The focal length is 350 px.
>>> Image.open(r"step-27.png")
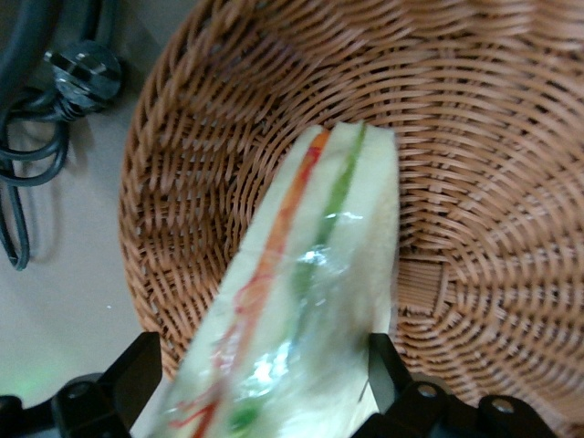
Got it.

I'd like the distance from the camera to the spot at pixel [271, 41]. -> 0.145 metres
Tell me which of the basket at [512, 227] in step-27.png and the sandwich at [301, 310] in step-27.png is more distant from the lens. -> The basket
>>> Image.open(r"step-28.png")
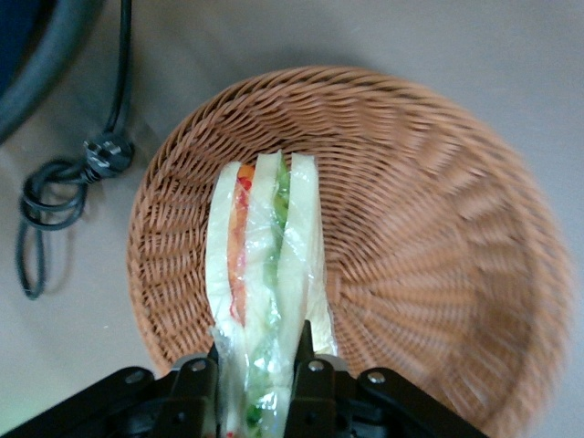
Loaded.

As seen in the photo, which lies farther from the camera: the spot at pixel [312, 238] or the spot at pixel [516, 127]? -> The spot at pixel [516, 127]
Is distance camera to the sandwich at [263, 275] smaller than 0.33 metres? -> Yes
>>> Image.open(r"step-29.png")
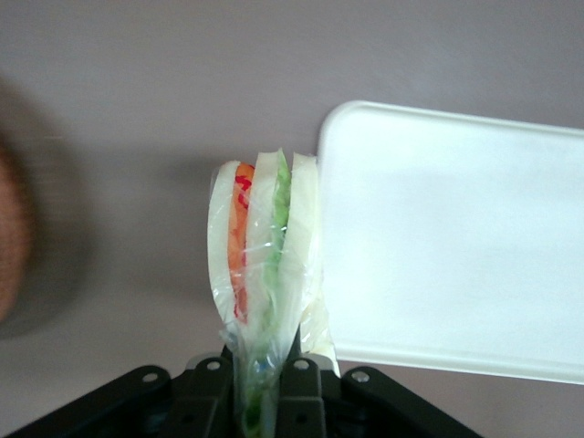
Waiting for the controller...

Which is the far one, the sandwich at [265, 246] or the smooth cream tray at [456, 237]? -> The smooth cream tray
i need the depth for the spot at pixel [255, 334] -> 0.124 metres
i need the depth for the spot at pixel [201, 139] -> 0.335 metres
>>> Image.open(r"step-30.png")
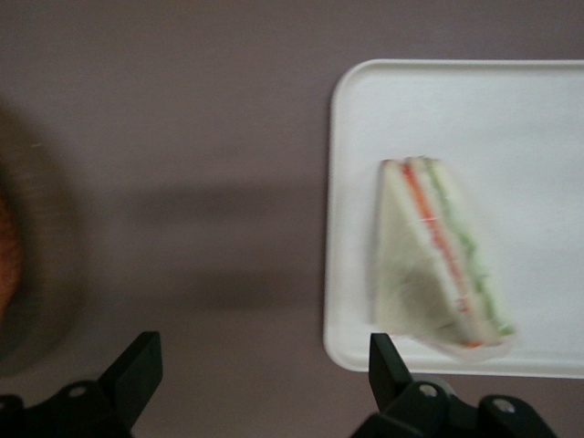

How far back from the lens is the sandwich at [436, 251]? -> 0.298 metres
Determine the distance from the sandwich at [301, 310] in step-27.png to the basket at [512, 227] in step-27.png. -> 0.098 metres
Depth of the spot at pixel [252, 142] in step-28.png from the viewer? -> 0.259 metres
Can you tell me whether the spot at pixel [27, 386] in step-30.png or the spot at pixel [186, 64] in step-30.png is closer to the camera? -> The spot at pixel [186, 64] in step-30.png
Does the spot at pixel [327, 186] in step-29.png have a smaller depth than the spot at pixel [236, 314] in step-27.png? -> No
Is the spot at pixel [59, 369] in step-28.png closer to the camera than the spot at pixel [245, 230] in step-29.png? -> No
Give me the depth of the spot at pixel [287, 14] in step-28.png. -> 0.253 metres
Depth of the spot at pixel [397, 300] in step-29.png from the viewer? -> 0.376 metres
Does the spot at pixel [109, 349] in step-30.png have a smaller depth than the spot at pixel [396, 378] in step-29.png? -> Yes
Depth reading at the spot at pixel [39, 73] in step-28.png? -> 0.313 metres
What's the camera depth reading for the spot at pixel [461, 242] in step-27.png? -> 0.160 metres
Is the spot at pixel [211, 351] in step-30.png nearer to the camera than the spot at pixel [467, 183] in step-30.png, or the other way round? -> The spot at pixel [467, 183] in step-30.png
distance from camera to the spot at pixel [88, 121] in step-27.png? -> 0.238 metres
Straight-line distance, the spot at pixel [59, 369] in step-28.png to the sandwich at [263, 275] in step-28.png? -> 0.402 metres
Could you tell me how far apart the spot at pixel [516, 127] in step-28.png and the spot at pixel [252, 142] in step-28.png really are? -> 0.176 metres
